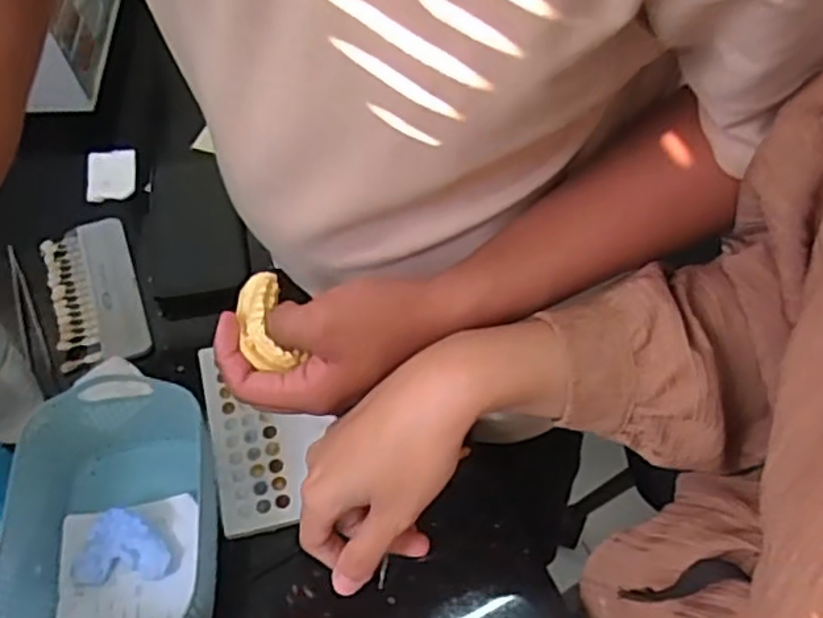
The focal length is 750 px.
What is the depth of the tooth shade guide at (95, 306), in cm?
63.7
